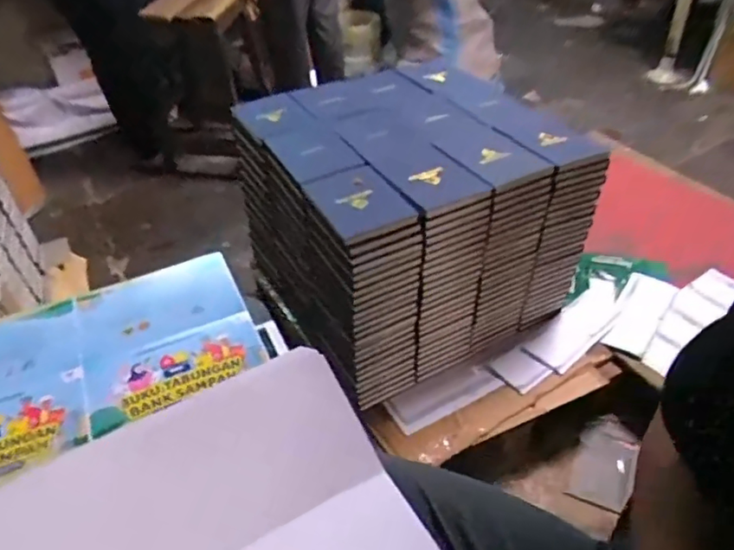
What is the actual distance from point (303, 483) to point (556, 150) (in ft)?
3.280

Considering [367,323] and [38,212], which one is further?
[38,212]

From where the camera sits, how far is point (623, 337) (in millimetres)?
1398

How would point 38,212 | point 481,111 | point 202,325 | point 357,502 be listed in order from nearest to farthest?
point 357,502 → point 202,325 → point 481,111 → point 38,212

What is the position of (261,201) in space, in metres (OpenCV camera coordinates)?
(-0.257, -0.179, 1.397)

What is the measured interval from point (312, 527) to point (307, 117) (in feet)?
3.543

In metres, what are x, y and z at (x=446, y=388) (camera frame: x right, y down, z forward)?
(0.186, 0.267, 1.342)

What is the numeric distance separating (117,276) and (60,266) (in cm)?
20.4

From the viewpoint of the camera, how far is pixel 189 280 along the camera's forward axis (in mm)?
601

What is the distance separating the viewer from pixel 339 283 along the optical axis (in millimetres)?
1106

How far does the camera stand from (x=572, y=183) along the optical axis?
116.7cm

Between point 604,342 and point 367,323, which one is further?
point 604,342

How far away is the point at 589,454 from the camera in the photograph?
132.0cm

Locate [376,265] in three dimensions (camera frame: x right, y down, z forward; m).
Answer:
(0.018, -0.018, 1.041)

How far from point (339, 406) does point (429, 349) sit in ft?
2.800

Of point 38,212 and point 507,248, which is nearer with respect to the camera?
point 507,248

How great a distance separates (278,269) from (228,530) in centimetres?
111.5

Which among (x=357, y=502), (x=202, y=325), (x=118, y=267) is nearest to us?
(x=357, y=502)

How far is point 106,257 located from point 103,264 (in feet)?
0.096

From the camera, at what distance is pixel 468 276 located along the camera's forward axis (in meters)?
1.206

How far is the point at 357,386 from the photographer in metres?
1.243

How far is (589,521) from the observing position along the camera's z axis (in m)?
1.194

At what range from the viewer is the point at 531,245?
1.247 meters
